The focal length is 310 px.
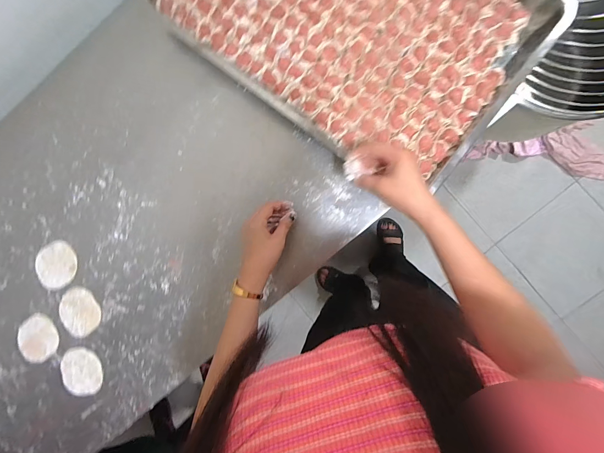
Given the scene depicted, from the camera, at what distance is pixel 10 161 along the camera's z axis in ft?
1.946

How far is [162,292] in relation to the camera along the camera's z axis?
0.571 meters

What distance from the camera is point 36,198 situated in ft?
1.957

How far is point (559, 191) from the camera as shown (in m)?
1.253

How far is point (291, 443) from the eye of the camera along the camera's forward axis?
0.217m

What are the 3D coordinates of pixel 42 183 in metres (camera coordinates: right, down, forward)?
(-0.495, -0.081, 0.589)

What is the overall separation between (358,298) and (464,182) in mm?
647

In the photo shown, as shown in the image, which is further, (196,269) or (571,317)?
(571,317)

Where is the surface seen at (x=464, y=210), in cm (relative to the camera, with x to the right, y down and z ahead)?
(67.6, -6.5, 128.7)

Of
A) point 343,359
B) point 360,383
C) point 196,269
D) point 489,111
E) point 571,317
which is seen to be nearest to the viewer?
point 360,383

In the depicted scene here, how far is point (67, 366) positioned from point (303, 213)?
0.534 m

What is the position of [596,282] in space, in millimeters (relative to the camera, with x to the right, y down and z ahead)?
(1215, 230, 1277)

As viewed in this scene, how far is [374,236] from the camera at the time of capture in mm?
1303

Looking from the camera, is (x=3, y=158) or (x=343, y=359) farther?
(x=3, y=158)

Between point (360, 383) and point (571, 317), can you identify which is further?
point (571, 317)

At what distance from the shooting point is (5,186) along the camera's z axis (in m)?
0.594

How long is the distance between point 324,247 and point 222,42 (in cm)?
39.0

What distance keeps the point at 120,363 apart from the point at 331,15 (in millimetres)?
717

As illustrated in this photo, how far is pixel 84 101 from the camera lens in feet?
1.887

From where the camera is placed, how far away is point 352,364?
25.0cm

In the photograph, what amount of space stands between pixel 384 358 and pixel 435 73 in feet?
1.486

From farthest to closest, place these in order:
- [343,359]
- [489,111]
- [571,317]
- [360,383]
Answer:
1. [571,317]
2. [489,111]
3. [343,359]
4. [360,383]

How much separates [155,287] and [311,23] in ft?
1.753
